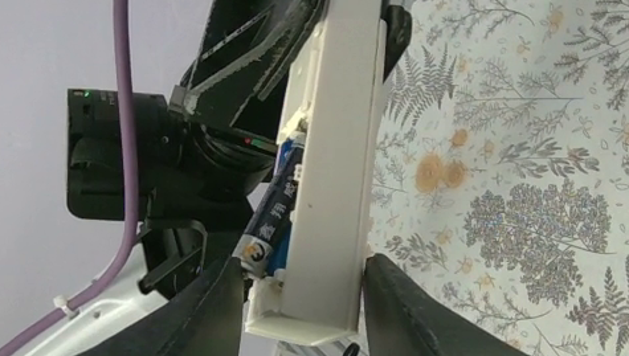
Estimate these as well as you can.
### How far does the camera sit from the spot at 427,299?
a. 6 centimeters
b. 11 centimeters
b. 11 centimeters

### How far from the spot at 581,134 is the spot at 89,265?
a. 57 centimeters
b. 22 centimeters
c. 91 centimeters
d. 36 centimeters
a. 57 centimeters

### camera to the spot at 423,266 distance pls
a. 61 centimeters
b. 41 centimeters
a. 61 centimeters

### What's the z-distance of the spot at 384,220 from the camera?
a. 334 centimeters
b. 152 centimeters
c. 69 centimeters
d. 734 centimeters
c. 69 centimeters

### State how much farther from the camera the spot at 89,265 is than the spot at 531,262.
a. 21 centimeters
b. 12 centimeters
a. 21 centimeters

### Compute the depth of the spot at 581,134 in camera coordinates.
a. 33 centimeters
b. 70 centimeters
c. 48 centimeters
c. 48 centimeters

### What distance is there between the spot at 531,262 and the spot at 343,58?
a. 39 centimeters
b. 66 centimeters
a. 39 centimeters

